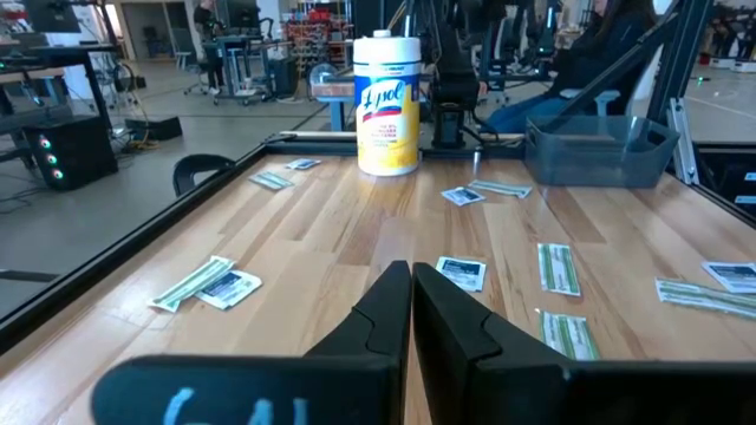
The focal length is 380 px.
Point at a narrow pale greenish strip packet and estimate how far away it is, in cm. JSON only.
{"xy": [565, 334], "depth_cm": 31.3}
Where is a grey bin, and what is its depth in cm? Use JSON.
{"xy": [594, 151], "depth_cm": 55.2}
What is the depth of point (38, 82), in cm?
300.2
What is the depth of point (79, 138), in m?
2.803
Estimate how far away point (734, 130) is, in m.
2.931
